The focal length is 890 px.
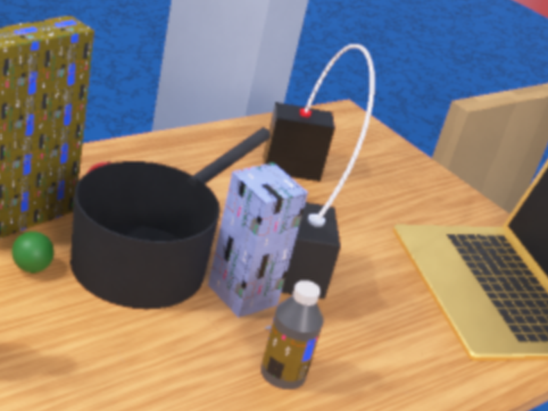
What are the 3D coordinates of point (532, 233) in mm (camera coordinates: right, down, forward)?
(428, 46, 1488)

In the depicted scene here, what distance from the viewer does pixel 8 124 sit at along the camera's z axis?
1.163 m

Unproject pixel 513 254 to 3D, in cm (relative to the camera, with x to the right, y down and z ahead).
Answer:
(39.6, 8.1, 148.9)

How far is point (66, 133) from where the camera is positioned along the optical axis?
125.3 cm

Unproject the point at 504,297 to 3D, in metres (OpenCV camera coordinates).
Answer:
(0.353, 0.141, 1.377)

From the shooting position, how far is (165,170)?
1.300 m

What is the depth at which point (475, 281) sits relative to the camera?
1.400 metres

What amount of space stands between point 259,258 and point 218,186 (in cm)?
34.5

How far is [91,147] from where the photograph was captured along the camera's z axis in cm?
152.0

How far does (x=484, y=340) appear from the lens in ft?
4.195

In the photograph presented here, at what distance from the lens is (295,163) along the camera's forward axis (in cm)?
155.7

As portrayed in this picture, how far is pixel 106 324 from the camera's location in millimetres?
1157

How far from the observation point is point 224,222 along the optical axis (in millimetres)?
1206
